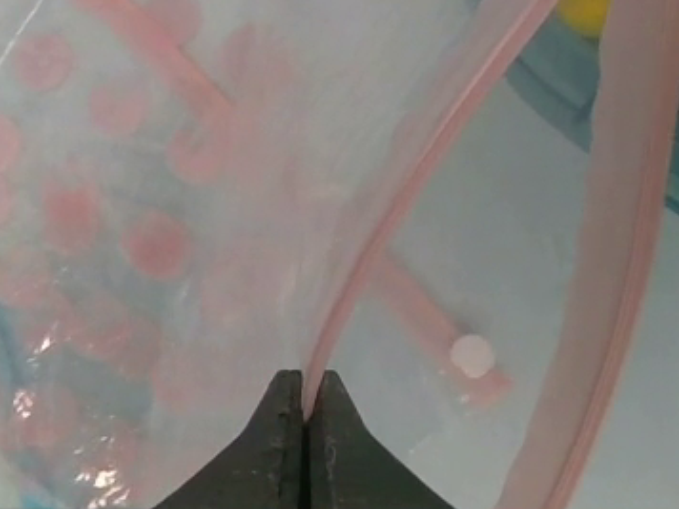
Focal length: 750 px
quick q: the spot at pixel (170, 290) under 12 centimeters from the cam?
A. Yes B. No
B.
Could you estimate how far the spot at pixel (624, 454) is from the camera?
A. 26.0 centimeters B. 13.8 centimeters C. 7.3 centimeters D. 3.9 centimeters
A.
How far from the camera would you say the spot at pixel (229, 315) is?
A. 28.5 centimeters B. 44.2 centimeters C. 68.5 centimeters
A.
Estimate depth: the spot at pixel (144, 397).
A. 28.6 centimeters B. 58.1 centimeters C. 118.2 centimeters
A.
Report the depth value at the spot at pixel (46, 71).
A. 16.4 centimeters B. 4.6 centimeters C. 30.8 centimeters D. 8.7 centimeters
C.
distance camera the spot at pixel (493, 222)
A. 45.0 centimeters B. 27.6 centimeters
B.
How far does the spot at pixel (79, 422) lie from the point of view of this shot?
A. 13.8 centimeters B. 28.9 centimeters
B.
